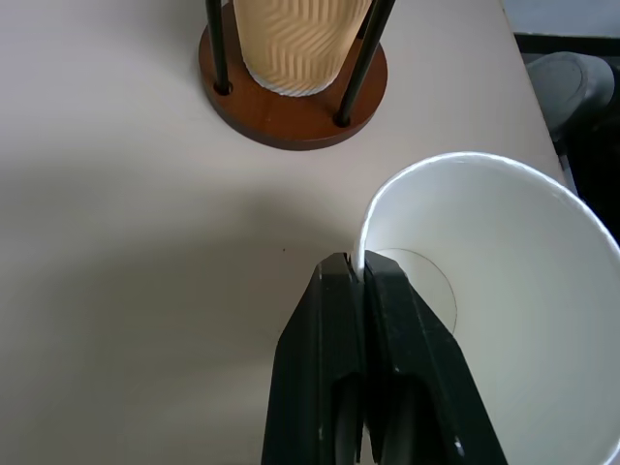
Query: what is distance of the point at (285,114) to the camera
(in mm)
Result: 206 mm
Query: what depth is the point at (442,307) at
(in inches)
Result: 6.3 in
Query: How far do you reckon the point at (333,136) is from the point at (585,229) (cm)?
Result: 13.4 cm
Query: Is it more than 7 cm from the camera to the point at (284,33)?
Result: yes
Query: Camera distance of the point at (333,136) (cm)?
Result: 20.6 cm
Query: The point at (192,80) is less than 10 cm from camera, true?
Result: no
